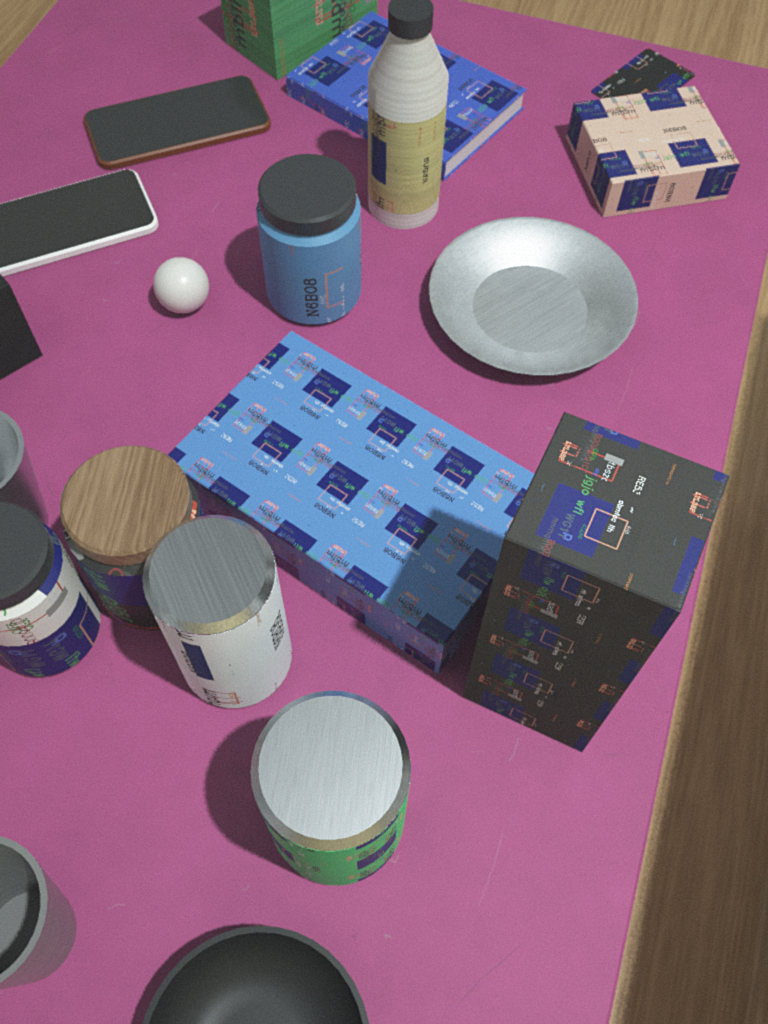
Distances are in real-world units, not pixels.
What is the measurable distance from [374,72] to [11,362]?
324 millimetres

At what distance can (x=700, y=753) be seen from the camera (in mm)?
1206

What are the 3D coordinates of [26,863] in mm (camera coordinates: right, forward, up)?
(-171, 457, -168)

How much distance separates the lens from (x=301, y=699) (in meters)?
0.456

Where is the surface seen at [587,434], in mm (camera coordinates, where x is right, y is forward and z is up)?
(89, 418, 34)

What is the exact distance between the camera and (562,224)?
0.733m

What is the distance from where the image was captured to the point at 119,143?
0.791 m

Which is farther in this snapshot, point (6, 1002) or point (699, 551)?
point (6, 1002)

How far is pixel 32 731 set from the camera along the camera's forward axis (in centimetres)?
55.6

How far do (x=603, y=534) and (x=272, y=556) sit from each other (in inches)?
6.74

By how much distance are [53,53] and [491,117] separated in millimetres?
400

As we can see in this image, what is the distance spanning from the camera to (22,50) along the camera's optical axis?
33.90 inches

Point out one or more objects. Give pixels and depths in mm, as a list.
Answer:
- can (332, 785): 434 mm
- card (644, 76): 853 mm

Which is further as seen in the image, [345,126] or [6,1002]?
[345,126]

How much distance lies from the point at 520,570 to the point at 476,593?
0.143 m

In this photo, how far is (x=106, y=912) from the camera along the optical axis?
0.509m

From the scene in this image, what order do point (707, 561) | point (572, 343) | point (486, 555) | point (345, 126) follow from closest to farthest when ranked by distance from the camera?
point (486, 555), point (572, 343), point (345, 126), point (707, 561)

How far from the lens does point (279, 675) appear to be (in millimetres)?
555
